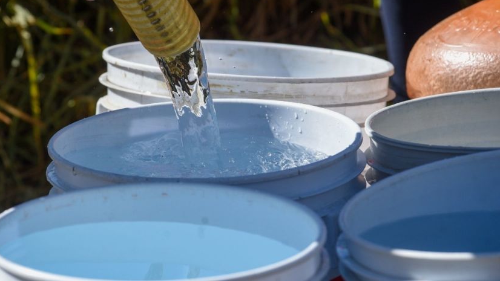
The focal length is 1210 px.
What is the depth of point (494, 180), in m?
0.954
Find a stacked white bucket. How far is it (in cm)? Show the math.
Pixel: (256, 76)
Endpoints: (103, 74), (387, 81)
Apparent size = sqrt((387 - 103)^2 + (81 - 74)^2) = 284 px
Real size: about 31.3 cm
Depth = focal length * real size / apparent size = 1210 * 31.3 / 284 = 133.4 cm
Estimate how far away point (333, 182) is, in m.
1.000
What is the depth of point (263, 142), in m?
1.251
